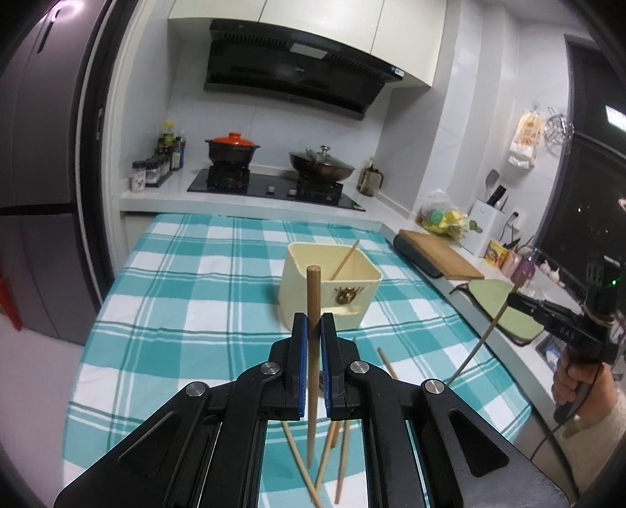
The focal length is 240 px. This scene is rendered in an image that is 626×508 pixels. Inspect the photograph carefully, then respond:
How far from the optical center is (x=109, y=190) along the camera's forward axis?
548 millimetres

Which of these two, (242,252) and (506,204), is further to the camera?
(506,204)

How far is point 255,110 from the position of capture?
1087 mm

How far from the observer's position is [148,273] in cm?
45.1

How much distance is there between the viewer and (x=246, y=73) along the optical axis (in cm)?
85.4

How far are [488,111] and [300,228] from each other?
42.63 inches

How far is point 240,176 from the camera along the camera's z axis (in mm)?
960

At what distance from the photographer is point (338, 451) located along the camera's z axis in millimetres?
244

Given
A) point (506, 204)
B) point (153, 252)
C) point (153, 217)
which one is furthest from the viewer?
point (506, 204)

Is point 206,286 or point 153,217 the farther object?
point 153,217

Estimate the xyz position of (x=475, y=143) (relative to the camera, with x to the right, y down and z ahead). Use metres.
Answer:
(0.806, -0.570, 0.886)

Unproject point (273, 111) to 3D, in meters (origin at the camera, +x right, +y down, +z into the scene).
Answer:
(-0.204, -0.794, 1.114)

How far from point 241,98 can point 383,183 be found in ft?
3.062

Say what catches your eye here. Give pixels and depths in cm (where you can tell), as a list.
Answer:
- brown chopstick (313, 289)
- cream square holder (364, 301): 43.4 cm
- teal checked cloth (188, 297): 42.9 cm

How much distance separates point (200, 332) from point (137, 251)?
323mm

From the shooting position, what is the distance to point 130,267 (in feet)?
1.453

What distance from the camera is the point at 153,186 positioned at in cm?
75.4

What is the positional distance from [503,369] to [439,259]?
0.407m
